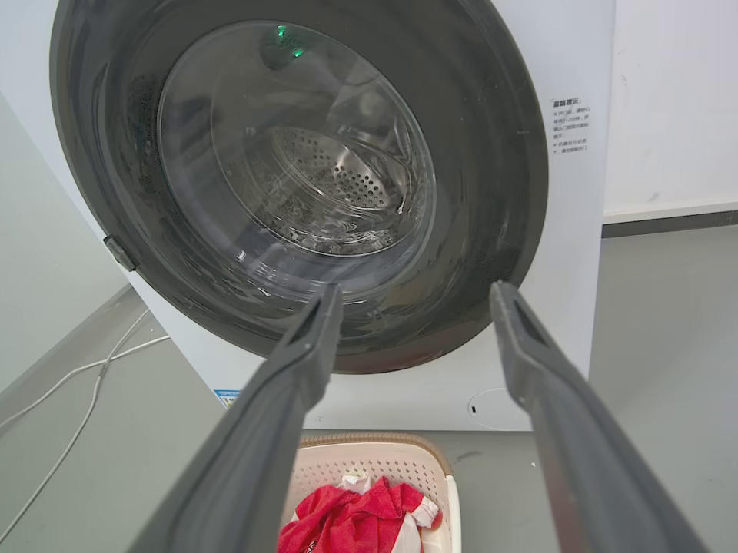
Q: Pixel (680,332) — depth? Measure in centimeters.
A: 67.4
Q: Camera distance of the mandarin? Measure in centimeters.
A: Mandarin not visible.
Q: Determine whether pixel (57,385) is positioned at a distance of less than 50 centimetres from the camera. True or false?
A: False.
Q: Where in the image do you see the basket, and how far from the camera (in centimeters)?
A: (413,465), 53.4 centimetres
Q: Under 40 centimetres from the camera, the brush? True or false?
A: Brush not found.
